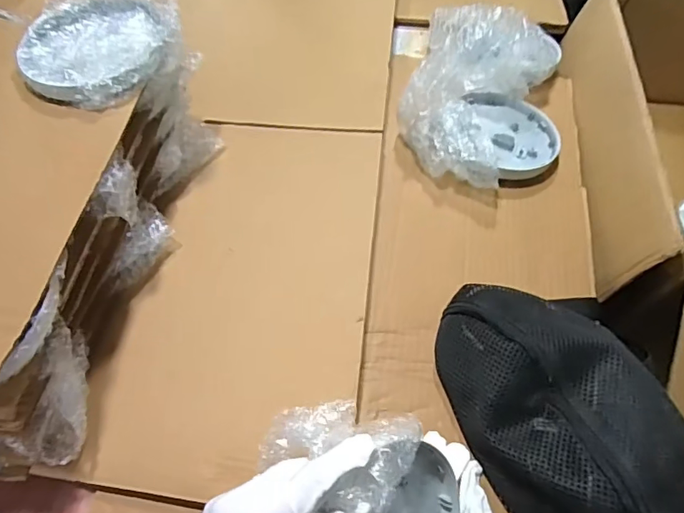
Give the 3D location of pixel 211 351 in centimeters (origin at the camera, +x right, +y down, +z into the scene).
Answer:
(-12.5, 9.1, 44.4)

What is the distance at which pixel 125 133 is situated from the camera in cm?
40.8

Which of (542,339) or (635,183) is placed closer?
(542,339)

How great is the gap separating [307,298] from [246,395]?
109 millimetres

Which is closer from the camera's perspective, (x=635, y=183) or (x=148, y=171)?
(x=148, y=171)

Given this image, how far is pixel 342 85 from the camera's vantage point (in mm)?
644

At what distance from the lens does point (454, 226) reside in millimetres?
553

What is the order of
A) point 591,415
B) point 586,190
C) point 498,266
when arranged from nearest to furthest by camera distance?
point 591,415 < point 498,266 < point 586,190

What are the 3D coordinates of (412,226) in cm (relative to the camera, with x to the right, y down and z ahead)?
(7.3, -3.1, 54.4)

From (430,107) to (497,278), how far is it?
0.204m

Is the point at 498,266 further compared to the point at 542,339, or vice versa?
the point at 498,266

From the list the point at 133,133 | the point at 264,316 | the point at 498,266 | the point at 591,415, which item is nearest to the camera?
the point at 591,415

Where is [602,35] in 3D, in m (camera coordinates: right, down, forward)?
(0.318, -0.269, 0.676)

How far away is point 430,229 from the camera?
21.50 inches

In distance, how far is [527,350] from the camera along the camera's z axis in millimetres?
397

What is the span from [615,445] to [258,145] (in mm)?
449

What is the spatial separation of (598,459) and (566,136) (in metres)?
0.418

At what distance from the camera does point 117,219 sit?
15.72 inches

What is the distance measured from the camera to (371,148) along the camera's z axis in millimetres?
567

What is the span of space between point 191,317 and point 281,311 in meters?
0.087

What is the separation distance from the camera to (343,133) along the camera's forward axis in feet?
1.931

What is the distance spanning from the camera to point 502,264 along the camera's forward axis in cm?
52.8

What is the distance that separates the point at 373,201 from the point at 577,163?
262mm
